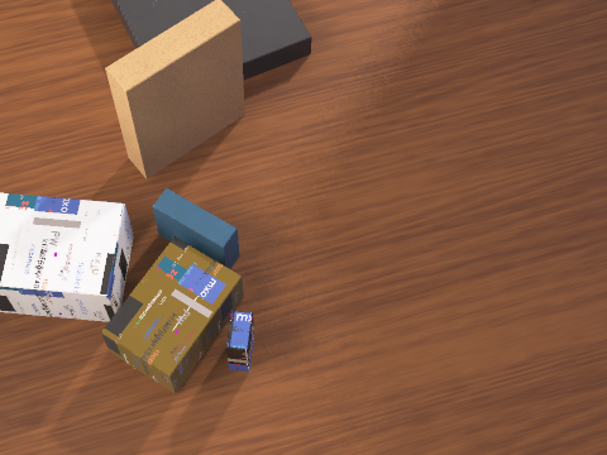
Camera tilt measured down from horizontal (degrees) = 64
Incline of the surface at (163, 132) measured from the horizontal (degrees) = 90
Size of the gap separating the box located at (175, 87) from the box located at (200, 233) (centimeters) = 5
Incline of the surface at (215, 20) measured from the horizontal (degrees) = 0
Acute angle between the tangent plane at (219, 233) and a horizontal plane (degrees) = 0
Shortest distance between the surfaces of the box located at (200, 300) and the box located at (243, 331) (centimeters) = 1
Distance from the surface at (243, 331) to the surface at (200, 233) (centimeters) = 9
